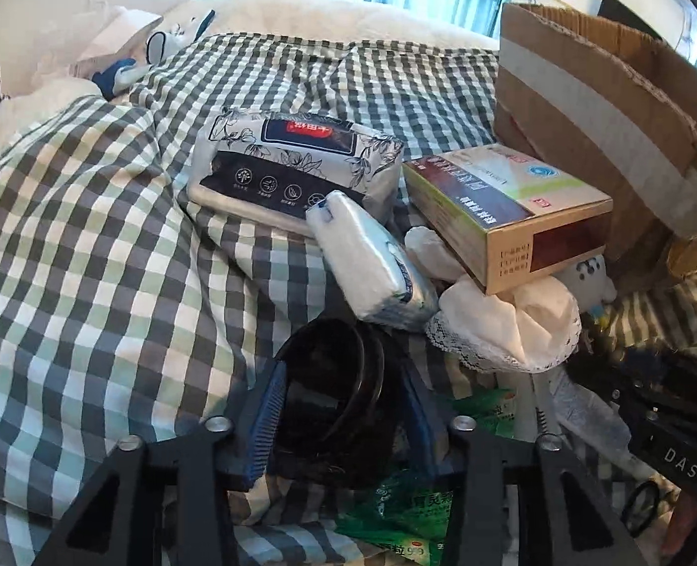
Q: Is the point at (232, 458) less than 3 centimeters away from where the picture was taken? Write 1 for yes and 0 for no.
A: 0
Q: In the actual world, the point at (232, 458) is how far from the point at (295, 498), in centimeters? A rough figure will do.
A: 6 centimeters.
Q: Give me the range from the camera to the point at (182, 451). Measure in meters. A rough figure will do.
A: 0.06 meters.
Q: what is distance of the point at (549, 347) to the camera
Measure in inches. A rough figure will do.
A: 4 inches.
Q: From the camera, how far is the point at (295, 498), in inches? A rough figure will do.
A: 4 inches.
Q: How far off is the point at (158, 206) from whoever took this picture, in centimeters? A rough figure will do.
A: 13 centimeters.
